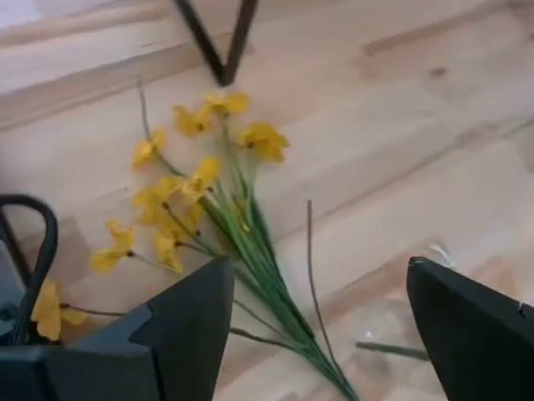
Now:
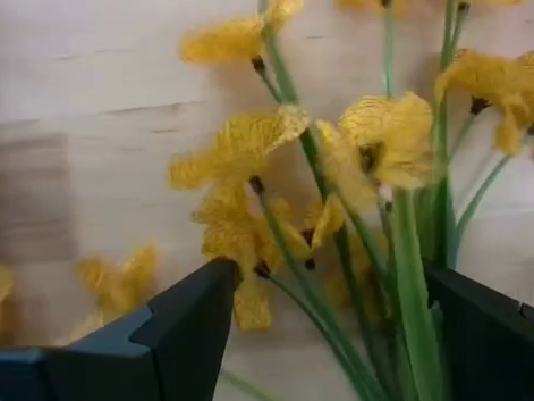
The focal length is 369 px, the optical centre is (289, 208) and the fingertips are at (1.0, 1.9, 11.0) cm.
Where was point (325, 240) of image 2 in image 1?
[200, 221]
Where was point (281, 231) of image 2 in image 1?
[181, 222]
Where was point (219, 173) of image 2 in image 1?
[147, 201]
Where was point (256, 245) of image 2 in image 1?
[169, 226]
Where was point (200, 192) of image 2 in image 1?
[141, 210]
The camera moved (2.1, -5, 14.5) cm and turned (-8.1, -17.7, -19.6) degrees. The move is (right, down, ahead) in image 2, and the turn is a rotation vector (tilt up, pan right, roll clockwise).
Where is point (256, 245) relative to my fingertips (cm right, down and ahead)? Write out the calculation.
Same point in image 1: (169, 226)
Lens distortion: small
With the camera's turn undone = (169, 226) rotated by (8.1, 17.7, 19.6) degrees = (294, 154)
Disparity in y = 154 - 245 = -91 px
Pixels from centre = 154 - 208 = -54 px
Depth = (focal length · move down - pixels from centre · move ahead) / disparity = (369 · (-5) - (-54) · 14.5) / (-91) = (-1845 - (-783)) / (-91) = -1062 / (-91) = 11.7 cm
Right of the camera = (x - centre x) · depth / focal length = (256 - 289) · 11.7 / 369 = -1.0 cm
Down from the camera = (y - centre y) · depth / focal length = (245 - 208) · 11.7 / 369 = 1.2 cm
From the fingertips = (right, down, depth) - fingertips = (-1.0, 1.2, 11.7) - (1.0, 1.9, 11.0) = (-2.0, -0.7, 0.7) cm
Between the fingers? maybe
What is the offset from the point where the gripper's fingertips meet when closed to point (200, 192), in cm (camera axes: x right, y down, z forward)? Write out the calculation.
Same point in image 1: (141, 210)
Lens distortion: small
With the camera's turn undone = (141, 210) rotated by (8.1, 17.7, 19.6) degrees = (275, 131)
Disparity in x = 275 - 200 = 75 px
Pixels from centre = 275 - 289 = -14 px
Depth = (focal length · move right - pixels from centre · move ahead) / disparity = (369 · 2.1 - (-14) · 14.5) / 75 = (774.9 - (-203)) / 75 = 977.9 / 75 = 13.0 cm
Right of the camera = (x - centre x) · depth / focal length = (200 - 289) · 13.0 / 369 = -3.1 cm
Down from the camera = (y - centre y) · depth / focal length = (192 - 208) · 13.0 / 369 = -0.6 cm
From the fingertips = (right, down, depth) - fingertips = (-3.1, -0.6, 13.0) - (1.0, 1.9, 11.0) = (-4.1, -2.5, 2.0) cm
Between the fingers? no
